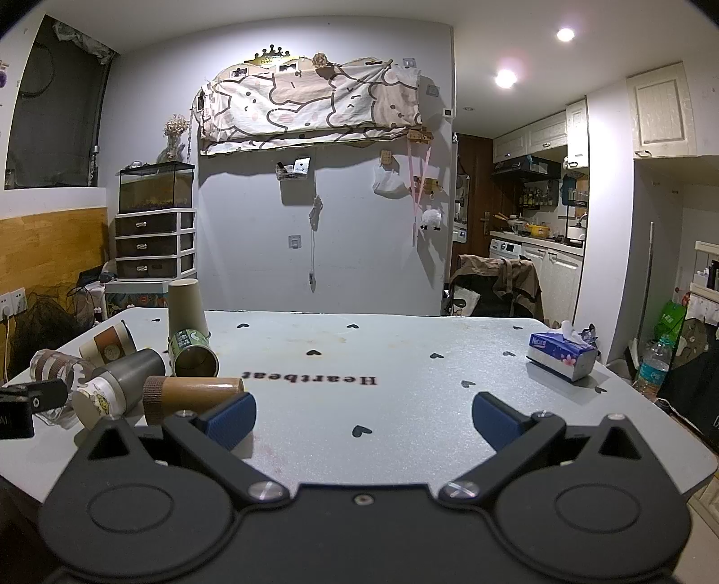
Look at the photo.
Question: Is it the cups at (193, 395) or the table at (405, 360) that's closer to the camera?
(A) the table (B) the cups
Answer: (B) the cups

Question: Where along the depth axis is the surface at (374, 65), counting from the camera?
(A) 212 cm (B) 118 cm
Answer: (B) 118 cm

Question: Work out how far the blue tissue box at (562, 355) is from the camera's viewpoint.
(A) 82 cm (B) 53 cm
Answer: (B) 53 cm

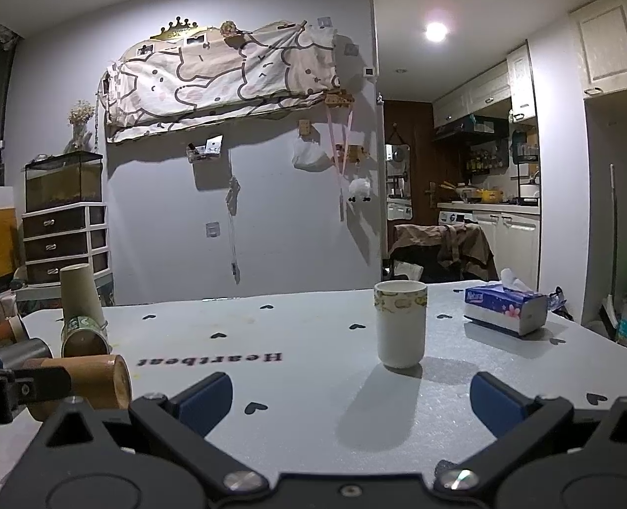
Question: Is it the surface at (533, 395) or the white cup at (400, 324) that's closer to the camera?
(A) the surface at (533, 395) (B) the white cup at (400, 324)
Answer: (A) the surface at (533, 395)

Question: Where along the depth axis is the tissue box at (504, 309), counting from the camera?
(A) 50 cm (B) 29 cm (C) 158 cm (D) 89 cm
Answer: (A) 50 cm

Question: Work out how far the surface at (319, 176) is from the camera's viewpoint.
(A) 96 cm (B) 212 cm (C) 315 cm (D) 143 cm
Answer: (D) 143 cm

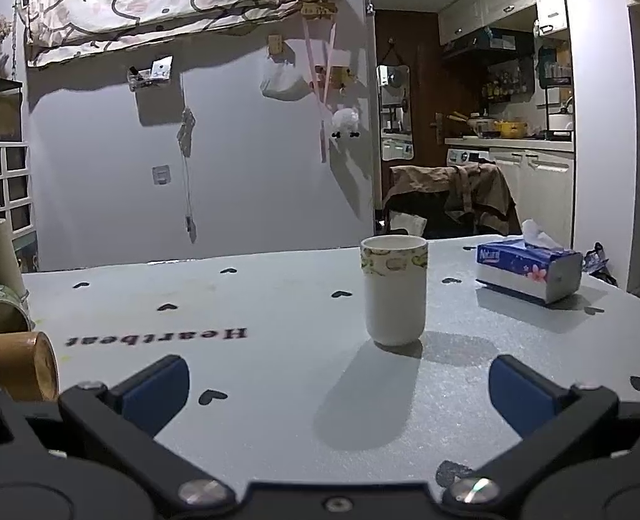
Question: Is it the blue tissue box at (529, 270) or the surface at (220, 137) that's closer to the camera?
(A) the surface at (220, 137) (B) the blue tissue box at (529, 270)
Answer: (B) the blue tissue box at (529, 270)

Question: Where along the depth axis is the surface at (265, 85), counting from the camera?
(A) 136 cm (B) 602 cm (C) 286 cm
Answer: (A) 136 cm

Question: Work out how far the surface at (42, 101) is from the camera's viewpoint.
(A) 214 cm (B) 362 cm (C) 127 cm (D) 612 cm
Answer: (C) 127 cm

